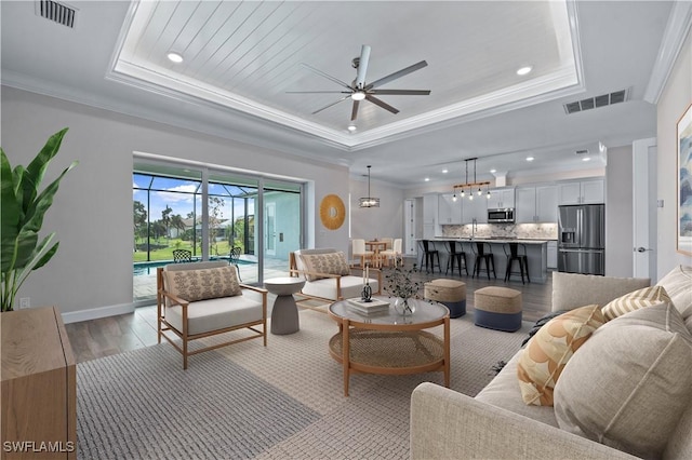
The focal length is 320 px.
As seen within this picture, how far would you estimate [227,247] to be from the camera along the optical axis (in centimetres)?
573

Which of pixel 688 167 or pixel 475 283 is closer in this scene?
pixel 688 167

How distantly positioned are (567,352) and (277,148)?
5.69 metres

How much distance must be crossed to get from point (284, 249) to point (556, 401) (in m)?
5.99

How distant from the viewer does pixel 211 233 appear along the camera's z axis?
17.8ft

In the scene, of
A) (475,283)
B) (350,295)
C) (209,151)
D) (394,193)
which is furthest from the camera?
(394,193)

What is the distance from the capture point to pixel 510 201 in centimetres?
945

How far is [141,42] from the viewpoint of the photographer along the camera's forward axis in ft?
10.7

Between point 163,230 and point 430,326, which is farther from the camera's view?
point 163,230

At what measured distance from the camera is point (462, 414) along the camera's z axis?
96cm

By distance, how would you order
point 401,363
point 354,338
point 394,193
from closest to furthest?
point 401,363, point 354,338, point 394,193

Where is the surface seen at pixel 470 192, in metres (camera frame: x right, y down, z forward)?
(3.82, -1.14, 9.70)

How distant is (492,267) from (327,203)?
4.21 meters

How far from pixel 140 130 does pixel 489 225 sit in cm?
960

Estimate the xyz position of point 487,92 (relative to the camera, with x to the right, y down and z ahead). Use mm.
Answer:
(1937, -1893, 4359)

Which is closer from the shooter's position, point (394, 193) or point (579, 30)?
point (579, 30)

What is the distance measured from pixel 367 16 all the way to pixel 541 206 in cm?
821

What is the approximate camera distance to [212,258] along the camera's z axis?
5.45m

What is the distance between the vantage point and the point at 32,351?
1396 mm

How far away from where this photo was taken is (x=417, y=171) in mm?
9078

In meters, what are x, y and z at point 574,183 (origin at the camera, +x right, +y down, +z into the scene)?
(6.00, -1.23, 8.34)

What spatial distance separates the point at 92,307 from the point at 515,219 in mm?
9880

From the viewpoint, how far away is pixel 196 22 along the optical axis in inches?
115
